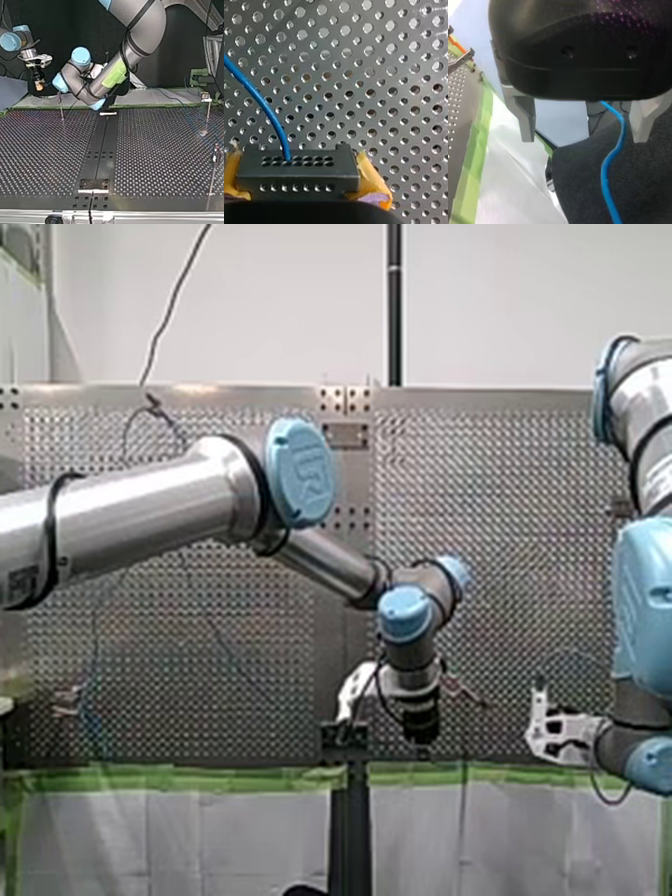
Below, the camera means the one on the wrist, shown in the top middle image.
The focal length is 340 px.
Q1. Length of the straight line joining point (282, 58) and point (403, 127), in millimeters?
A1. roughly 135 millimeters

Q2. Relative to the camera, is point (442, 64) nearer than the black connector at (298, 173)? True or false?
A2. false

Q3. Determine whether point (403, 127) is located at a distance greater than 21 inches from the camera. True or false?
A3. false

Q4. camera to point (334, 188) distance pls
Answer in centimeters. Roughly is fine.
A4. roughly 11 centimeters

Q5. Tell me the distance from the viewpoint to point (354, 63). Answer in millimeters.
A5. roughly 323 millimeters

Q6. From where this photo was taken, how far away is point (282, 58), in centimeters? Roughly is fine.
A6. roughly 32 centimeters

